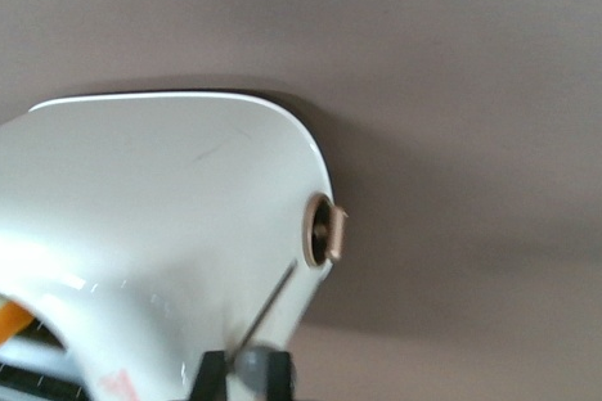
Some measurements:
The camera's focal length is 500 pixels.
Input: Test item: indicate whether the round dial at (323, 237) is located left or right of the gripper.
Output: Right
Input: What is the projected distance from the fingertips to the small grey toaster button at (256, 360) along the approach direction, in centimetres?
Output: 1.7 centimetres
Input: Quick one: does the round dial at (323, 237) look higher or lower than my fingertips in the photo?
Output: Higher
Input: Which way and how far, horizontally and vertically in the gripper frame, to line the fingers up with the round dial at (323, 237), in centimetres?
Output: 3.1 centimetres right and 2.0 centimetres up
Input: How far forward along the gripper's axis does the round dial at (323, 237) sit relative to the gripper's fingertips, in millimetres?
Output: 104 millimetres
